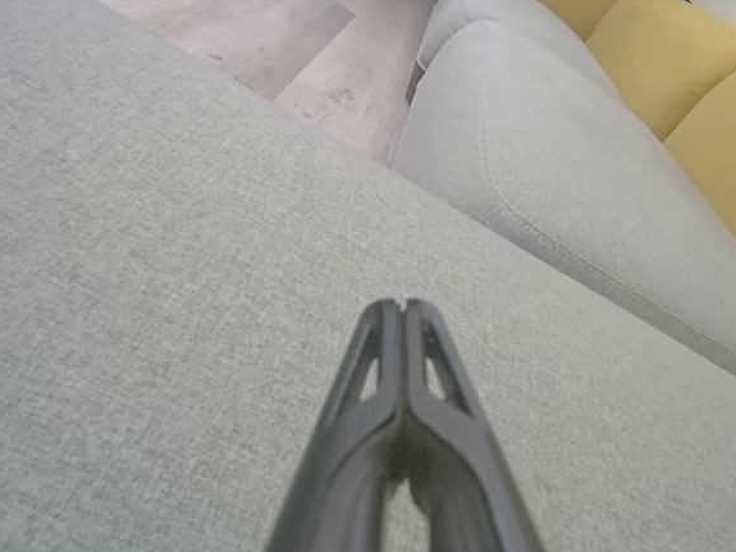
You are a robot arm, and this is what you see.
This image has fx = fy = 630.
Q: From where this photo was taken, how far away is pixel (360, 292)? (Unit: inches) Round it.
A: 10 inches.
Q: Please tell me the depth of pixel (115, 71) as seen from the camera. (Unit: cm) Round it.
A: 31 centimeters.
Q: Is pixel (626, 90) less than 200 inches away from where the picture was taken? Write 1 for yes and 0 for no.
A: 1
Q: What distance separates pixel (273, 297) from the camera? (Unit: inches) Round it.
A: 9 inches.
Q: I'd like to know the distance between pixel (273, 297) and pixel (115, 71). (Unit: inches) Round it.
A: 6 inches.
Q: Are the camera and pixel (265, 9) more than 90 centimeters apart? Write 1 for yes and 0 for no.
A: 1
